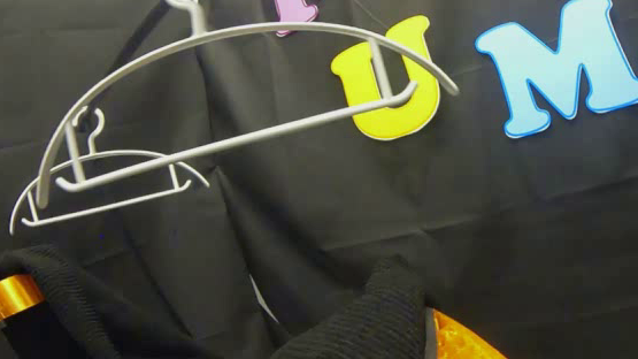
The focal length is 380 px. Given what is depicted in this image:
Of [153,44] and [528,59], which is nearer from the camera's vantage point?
[528,59]

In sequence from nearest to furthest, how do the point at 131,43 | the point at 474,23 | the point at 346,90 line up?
1. the point at 131,43
2. the point at 474,23
3. the point at 346,90

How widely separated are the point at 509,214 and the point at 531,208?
1.97 inches

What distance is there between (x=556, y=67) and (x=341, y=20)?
0.575 meters

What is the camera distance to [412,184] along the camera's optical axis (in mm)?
826

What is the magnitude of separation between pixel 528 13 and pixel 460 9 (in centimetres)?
16.2

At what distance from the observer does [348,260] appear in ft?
3.071

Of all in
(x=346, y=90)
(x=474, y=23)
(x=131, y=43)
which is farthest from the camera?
(x=346, y=90)

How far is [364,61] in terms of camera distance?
34.88 inches

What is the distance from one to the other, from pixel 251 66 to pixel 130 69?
0.905 metres

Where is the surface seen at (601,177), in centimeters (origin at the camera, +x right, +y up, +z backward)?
(56.3, -0.5, -58.7)

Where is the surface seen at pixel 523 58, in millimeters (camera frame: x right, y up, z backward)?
(423, 295, -655)

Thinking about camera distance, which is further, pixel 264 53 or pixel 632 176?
pixel 264 53

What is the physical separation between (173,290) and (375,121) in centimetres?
77.5

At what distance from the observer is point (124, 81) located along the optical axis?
3.344ft

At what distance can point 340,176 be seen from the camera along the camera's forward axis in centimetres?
93.0

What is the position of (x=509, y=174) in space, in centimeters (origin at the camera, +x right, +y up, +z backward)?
(39.7, 0.9, -70.0)

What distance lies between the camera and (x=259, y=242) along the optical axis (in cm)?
110.2

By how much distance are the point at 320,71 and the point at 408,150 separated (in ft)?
1.191

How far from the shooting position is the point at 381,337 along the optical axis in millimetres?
109

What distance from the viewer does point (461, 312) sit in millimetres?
788

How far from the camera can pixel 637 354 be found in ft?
1.879

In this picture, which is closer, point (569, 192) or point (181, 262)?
point (569, 192)
